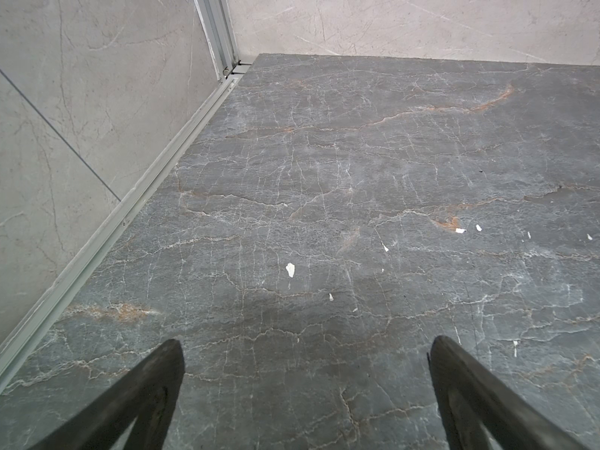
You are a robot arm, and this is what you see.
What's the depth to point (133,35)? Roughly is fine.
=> 28 cm.
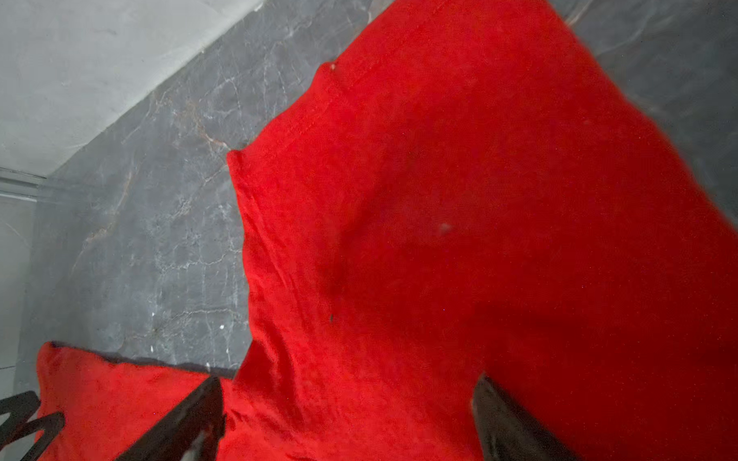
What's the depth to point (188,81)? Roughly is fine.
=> 21 cm.
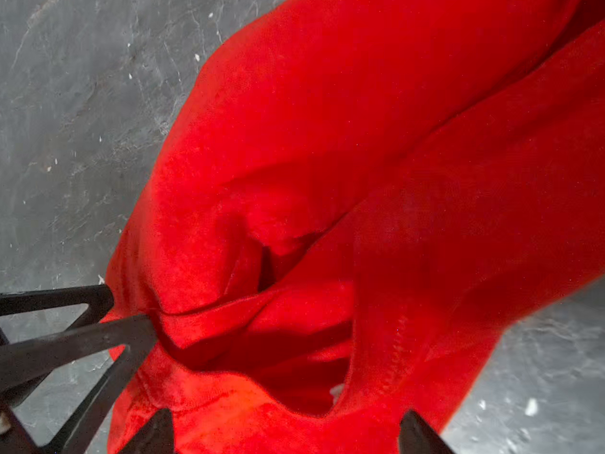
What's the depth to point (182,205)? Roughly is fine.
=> 15 cm.
